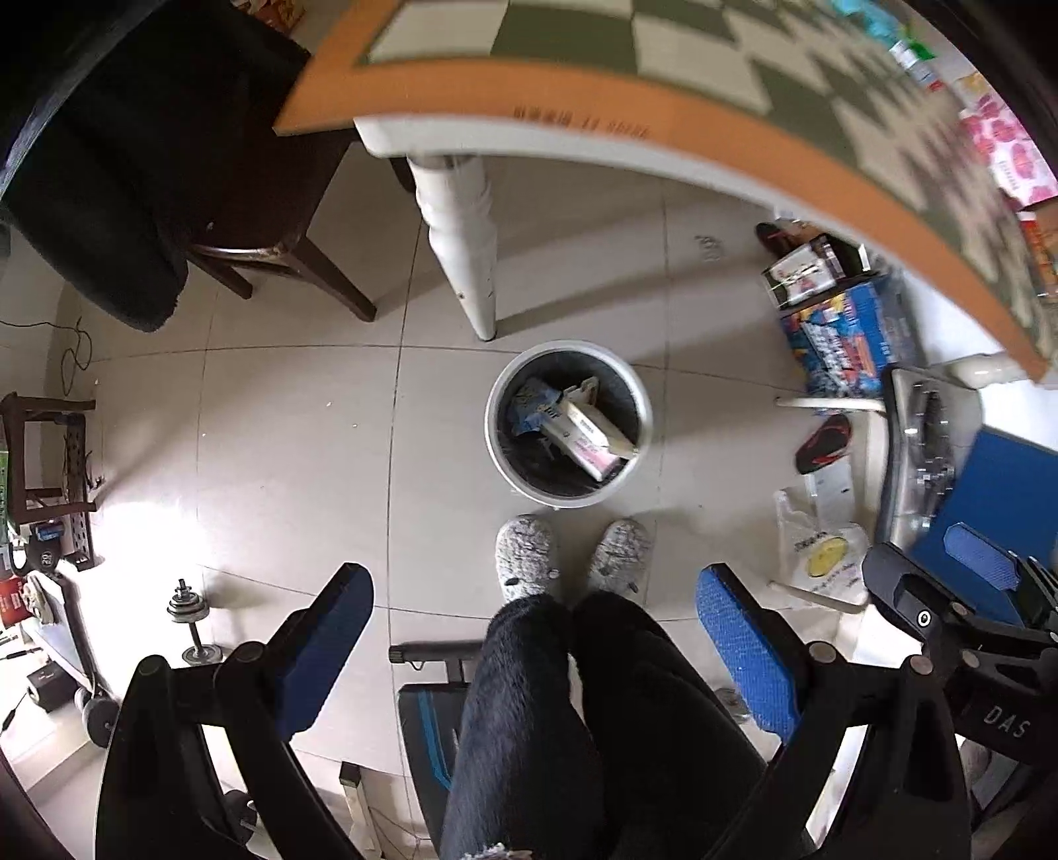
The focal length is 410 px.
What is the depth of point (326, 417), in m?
0.812
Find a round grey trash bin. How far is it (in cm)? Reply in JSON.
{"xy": [506, 457], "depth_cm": 59.5}
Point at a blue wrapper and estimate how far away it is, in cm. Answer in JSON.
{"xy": [533, 404], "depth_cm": 63.2}
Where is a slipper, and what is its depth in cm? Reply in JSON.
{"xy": [824, 444], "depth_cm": 85.4}
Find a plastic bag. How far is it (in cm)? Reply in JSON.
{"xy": [820, 556], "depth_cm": 77.6}
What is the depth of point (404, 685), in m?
0.767
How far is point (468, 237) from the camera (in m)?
0.354
